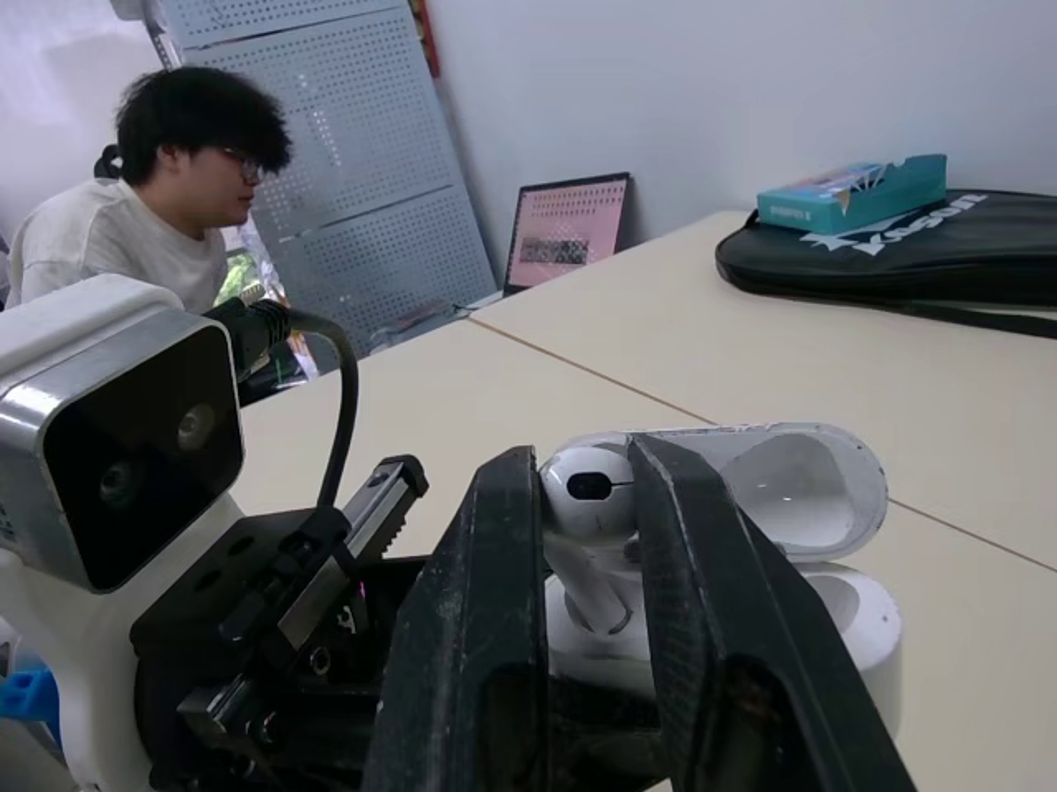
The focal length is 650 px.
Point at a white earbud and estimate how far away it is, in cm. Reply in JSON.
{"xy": [582, 487], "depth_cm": 9.3}
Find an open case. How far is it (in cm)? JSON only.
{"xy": [836, 571], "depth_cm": 9.5}
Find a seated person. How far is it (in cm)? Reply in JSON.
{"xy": [157, 164], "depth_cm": 94.3}
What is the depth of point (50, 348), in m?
0.106
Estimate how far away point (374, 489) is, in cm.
16.7
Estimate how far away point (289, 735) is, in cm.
11.5
